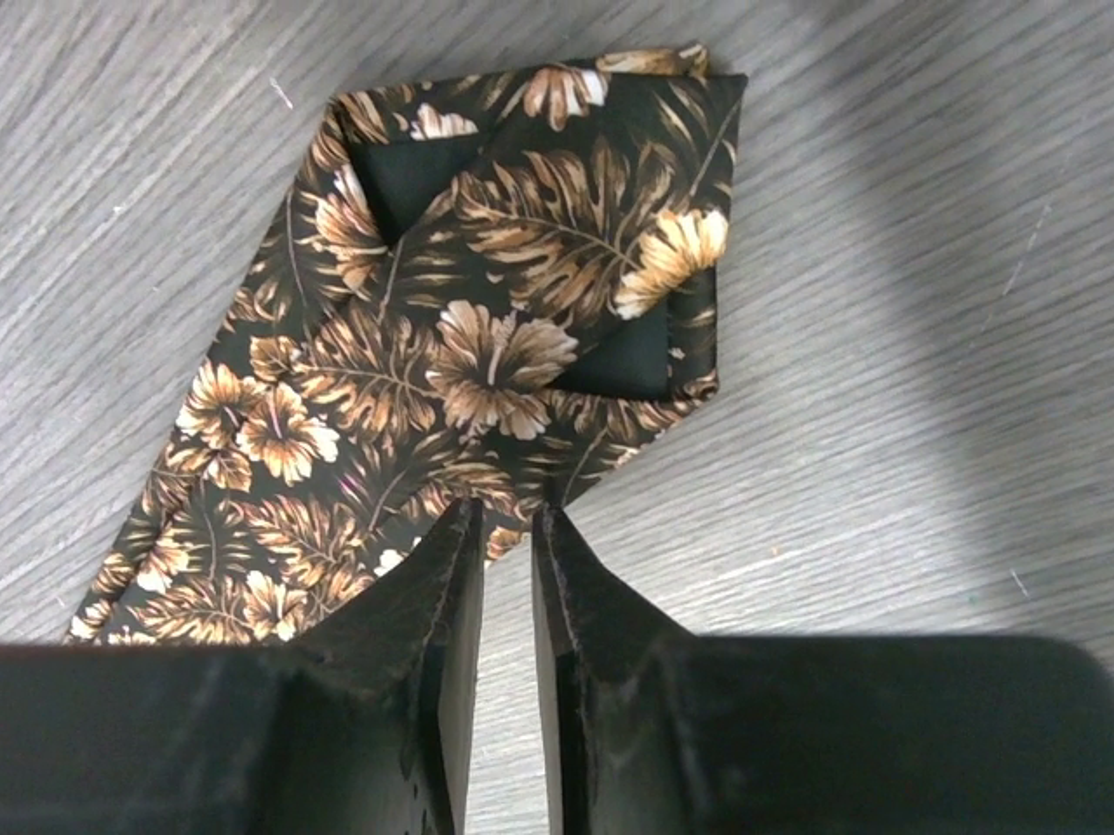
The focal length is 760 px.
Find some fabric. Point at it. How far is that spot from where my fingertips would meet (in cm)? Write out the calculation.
Where the fingertips would meet: pixel (504, 518), depth ≈ 14.9 cm
Fabric: pixel (460, 352), depth ≈ 13.0 cm
Ahead = object depth − fingertip depth = 13.0 − 14.9 = -1.9 cm
Right of the fingertips ≈ -0.7 cm
Down from the fingertips ≈ -3.1 cm
Distance = √(ahead² + right² + down²) = √((-1.9)² + (-0.7)² + (-3.1)²) = 3.7 cm
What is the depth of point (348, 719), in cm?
4.5
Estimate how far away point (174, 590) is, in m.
0.19
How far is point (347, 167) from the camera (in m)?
0.12
